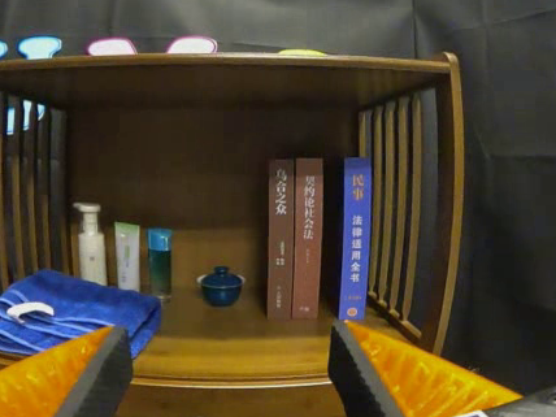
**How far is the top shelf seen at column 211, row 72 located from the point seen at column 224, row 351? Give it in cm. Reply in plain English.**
My estimate is 37.4 centimetres.

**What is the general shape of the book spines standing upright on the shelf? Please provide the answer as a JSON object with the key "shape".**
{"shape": "rectangular"}

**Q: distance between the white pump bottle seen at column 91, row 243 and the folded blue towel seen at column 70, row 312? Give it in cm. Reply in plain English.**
Around 19.6 centimetres.

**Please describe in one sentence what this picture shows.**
The picture shows a wooden shelf unit holding books, bottles, a tube, a small lidded pot and a folded towel, with two orange and black gripper fingers in the foreground.

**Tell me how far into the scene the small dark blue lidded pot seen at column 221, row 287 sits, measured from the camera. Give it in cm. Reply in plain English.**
That's 63.7 centimetres.

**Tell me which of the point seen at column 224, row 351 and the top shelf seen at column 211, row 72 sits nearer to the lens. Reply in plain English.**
Closer: the top shelf

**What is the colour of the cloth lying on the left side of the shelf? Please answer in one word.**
Blue

